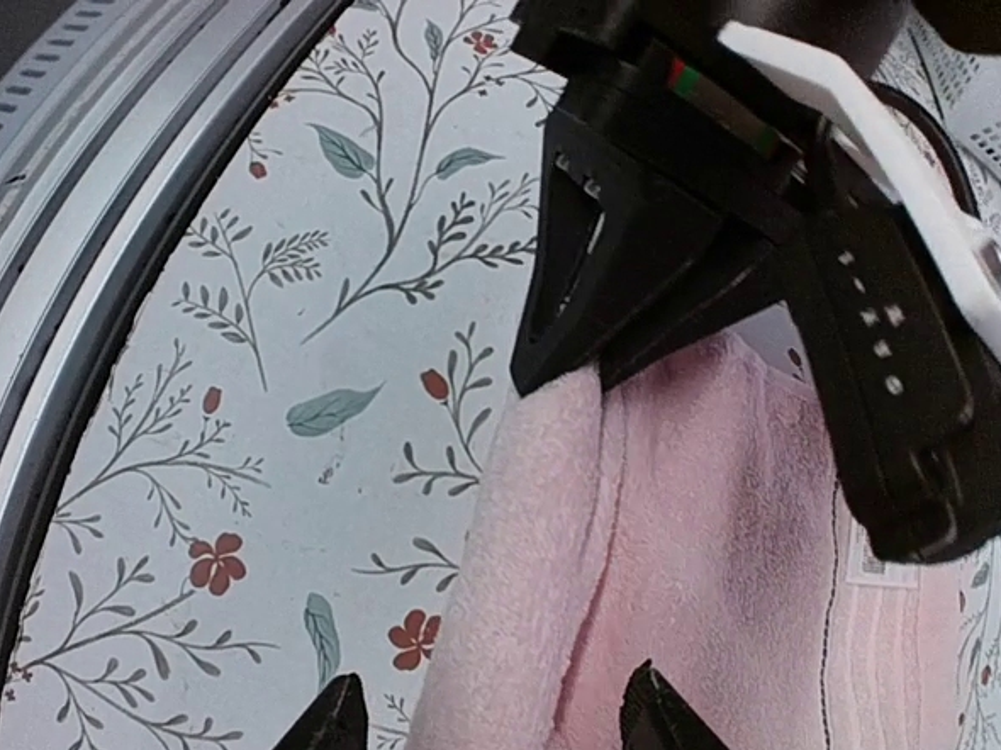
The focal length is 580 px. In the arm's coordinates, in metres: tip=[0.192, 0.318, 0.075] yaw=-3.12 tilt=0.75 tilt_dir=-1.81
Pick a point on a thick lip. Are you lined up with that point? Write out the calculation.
Thick lip: pixel (56, 309)
Going straight down, the gripper lands at: (465, 673)
Error right in the picture: about -0.135 m
Error up in the picture: about 0.103 m
Picture right, in the arm's axes = (cos(yaw), sin(yaw)) = (cos(-3.12), sin(-3.12)) = (-1.000, -0.022)
Picture up, in the arm's axes = (-sin(yaw), cos(yaw)) = (0.022, -1.000)
Move = error right * picture right + error up * picture up = -0.135 * (-1.000, -0.022) + 0.103 * (0.022, -1.000) = (0.137, -0.100) m
Goal = tip + move = (0.192, 0.318) + (0.137, -0.100) = (0.329, 0.218) m
Distance to move = sqrt(0.137^2 + (-0.100)^2) = 0.170 m
Lined up (within 0.02 m)? 0.170 >= 0.02, so no
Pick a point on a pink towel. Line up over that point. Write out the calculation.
Pink towel: pixel (664, 518)
Going straight down, the gripper lands at: (465, 673)
Error right in the picture: about 0.063 m
Error up in the picture: about 0.036 m
Picture right, in the arm's axes = (cos(yaw), sin(yaw)) = (cos(-3.12), sin(-3.12)) = (-1.000, -0.022)
Picture up, in the arm's axes = (-sin(yaw), cos(yaw)) = (0.022, -1.000)
Move = error right * picture right + error up * picture up = 0.063 * (-1.000, -0.022) + 0.036 * (0.022, -1.000) = (-0.062, -0.037) m
Goal = tip + move = (0.192, 0.318) + (-0.062, -0.037) = (0.130, 0.281) m
Distance to move = sqrt((-0.062)^2 + (-0.037)^2) = 0.072 m
Lined up before the move (within 0.02 m)? 0.072 >= 0.02, so no
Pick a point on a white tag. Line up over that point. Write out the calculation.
White tag: pixel (861, 567)
Going straight down, the gripper lands at: (465, 673)
Error right in the picture: about 0.151 m
Error up in the picture: about 0.013 m
Picture right, in the arm's axes = (cos(yaw), sin(yaw)) = (cos(-3.12), sin(-3.12)) = (-1.000, -0.022)
Picture up, in the arm's axes = (-sin(yaw), cos(yaw)) = (0.022, -1.000)
Move = error right * picture right + error up * picture up = 0.151 * (-1.000, -0.022) + 0.013 * (0.022, -1.000) = (-0.151, -0.016) m
Goal = tip + move = (0.192, 0.318) + (-0.151, -0.016) = (0.041, 0.302) m
Distance to move = sqrt((-0.151)^2 + (-0.016)^2) = 0.152 m
Lined up before the move (within 0.02 m)? 0.152 >= 0.02, so no
